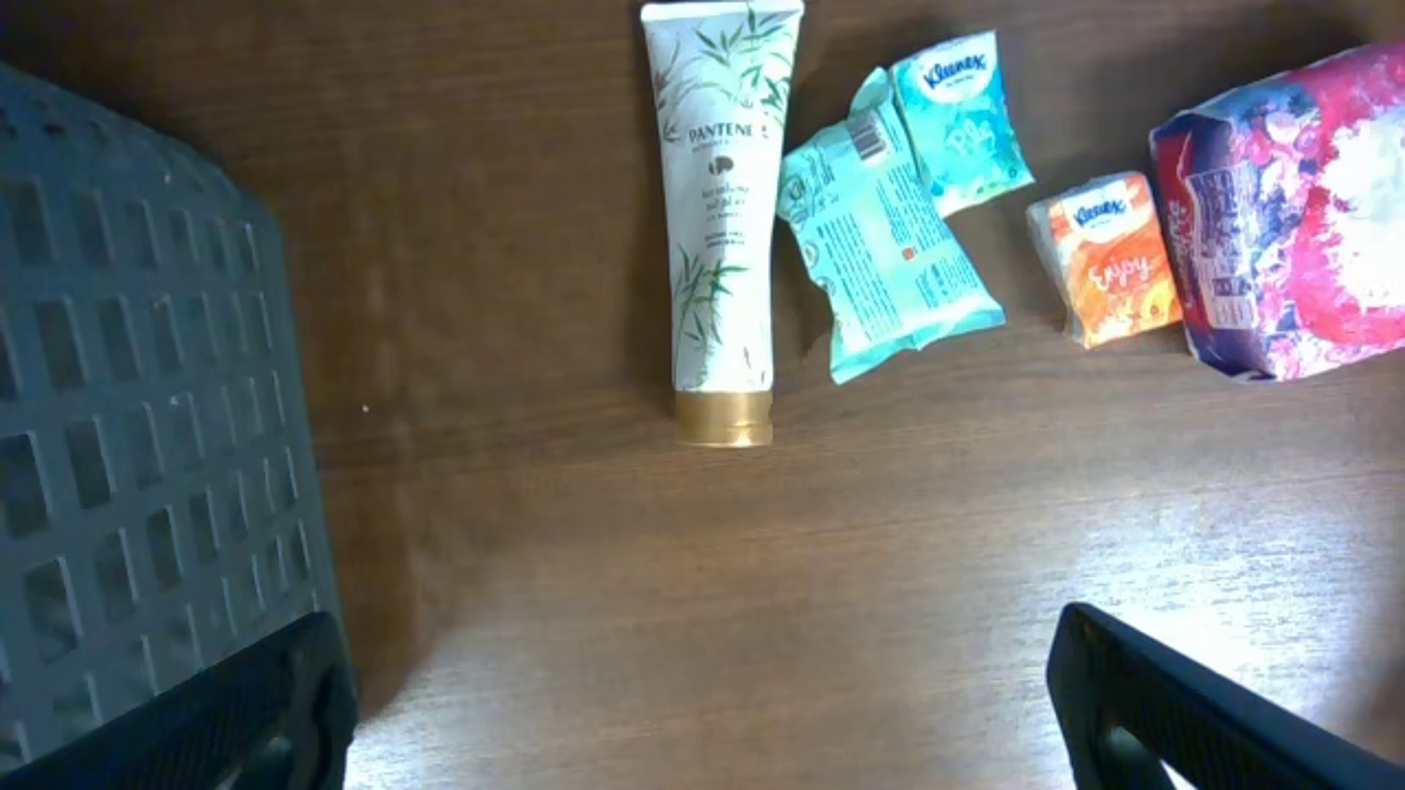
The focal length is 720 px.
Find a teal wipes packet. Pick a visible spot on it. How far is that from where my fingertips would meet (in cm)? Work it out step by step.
Where the fingertips would meet: at (697, 648), depth ≈ 9.5 cm
Teal wipes packet: at (890, 271), depth ≈ 32.8 cm
Forward = object depth − fingertip depth = 32.8 − 9.5 = 23.3 cm
Right of the fingertips ≈ 8.6 cm
Down from the fingertips ≈ -9.1 cm
Straight-line distance = √(forward² + right² + down²) = √(23.3² + 8.6² + (-9.1)²) = 26.5 cm
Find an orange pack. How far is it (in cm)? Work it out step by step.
Location: (1094, 227)
Opposite edges: (1084, 187), (1128, 334)
Size in pixels = √((1128 − 1084)² + (334 − 187)²) = 153 px
True size ≈ 7.4 cm
Distance = focal length × true size / size in pixels = 720 × 7.4 / 153 = 34.8 cm
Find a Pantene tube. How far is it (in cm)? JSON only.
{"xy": [718, 42], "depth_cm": 32.9}
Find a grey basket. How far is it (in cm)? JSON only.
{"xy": [163, 527], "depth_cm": 24.3}
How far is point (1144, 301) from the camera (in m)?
0.343
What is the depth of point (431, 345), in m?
0.373
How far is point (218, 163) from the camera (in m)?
0.357
